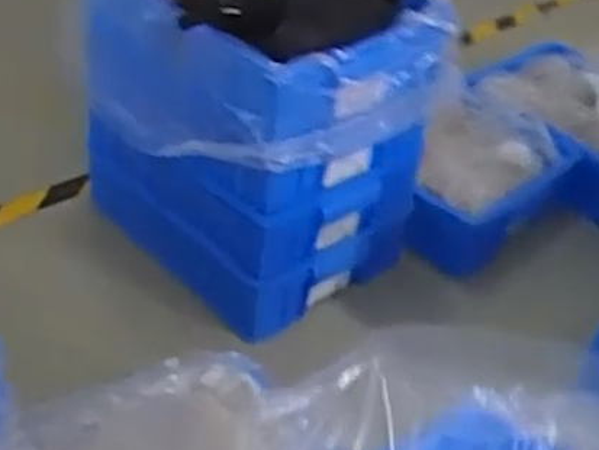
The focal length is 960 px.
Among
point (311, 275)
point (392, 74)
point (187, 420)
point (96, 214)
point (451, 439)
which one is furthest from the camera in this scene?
point (96, 214)

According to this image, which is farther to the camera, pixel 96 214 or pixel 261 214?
pixel 96 214

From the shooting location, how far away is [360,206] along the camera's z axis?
49.98 inches

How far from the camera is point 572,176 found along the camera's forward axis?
1507 mm

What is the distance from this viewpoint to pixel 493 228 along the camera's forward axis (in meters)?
1.455

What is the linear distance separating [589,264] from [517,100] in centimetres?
29.4

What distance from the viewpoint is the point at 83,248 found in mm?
1489

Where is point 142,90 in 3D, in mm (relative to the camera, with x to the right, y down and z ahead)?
(-201, -172, 1229)

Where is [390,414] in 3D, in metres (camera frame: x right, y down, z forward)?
(0.067, 0.138, 0.713)

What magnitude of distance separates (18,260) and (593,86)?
0.983m

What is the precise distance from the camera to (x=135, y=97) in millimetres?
1241

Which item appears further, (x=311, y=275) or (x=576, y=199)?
(x=576, y=199)

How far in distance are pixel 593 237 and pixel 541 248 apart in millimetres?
83

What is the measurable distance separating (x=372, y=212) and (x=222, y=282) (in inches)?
8.93

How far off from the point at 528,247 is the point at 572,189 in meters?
0.118

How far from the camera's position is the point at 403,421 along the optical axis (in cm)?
71.2

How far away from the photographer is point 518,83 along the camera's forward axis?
5.418 ft

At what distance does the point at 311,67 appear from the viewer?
3.476 ft

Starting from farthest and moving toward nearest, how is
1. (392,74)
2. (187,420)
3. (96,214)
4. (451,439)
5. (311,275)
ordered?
1. (96,214)
2. (311,275)
3. (392,74)
4. (187,420)
5. (451,439)

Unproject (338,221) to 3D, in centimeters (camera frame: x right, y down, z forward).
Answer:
(5.2, -0.5, 128.5)

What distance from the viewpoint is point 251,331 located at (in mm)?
1374

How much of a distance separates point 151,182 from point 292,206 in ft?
0.705

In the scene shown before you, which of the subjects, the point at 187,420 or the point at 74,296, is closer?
the point at 187,420
